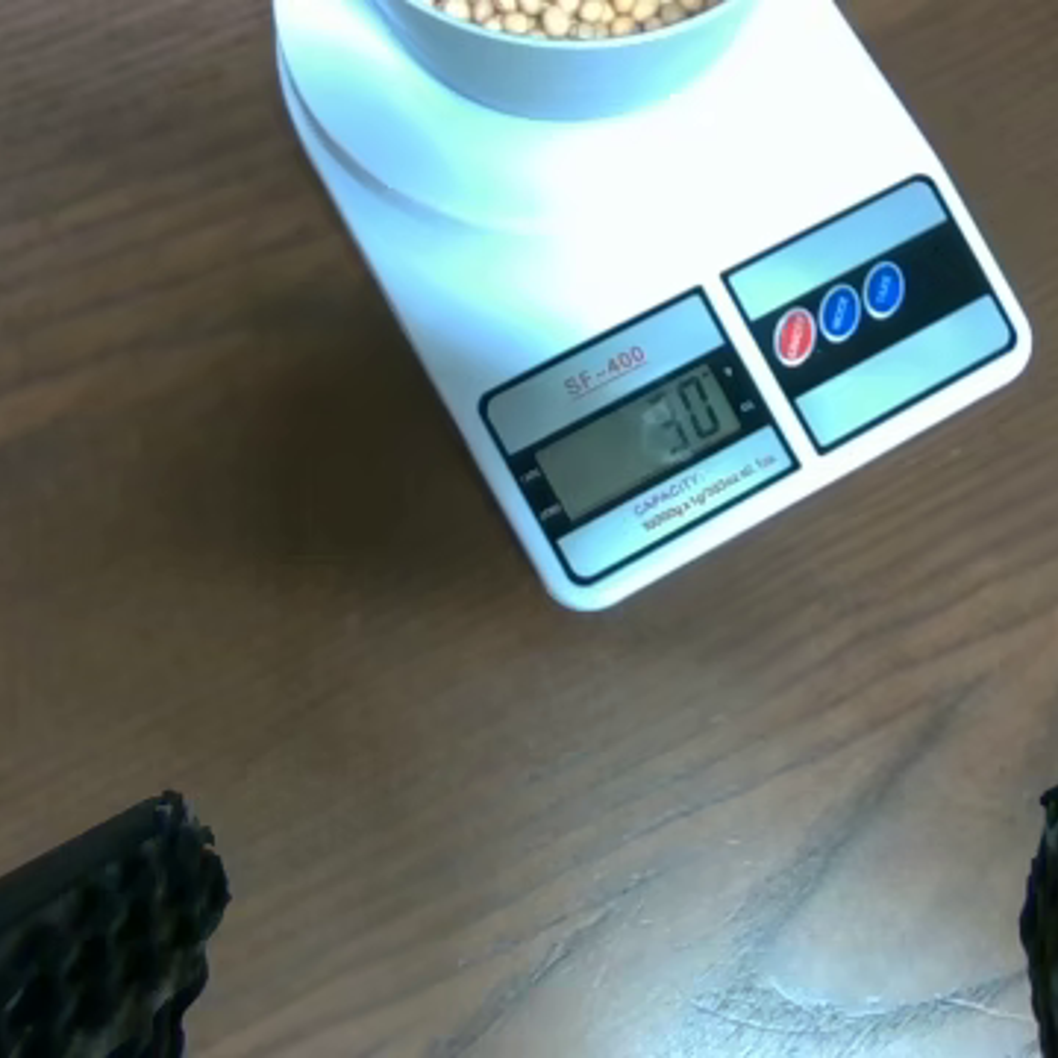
<question>How wide do my fingers need to spread to hold the display in cm? Return JSON.</question>
<answer>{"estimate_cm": 2.0}</answer>
<question>Estimate how far the bowl @ 548,77 lies from the display @ 677,421 in the physical scene. Report lengths in cm. Return JSON.</question>
<answer>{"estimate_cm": 8.7}</answer>
<question>how long the display is in cm? Return JSON.</question>
<answer>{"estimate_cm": 5.1}</answer>
<question>Which sits closer to the camera, the display or the bowl, in this frame? Return JSON.</question>
<answer>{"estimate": "bowl"}</answer>
